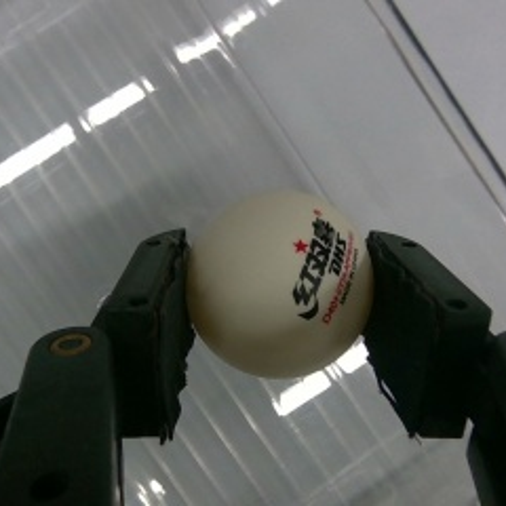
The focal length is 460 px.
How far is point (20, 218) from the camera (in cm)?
14.5
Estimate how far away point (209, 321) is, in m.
0.090
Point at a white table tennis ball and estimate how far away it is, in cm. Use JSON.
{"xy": [279, 264], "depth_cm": 8.5}
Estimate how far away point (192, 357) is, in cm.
15.1
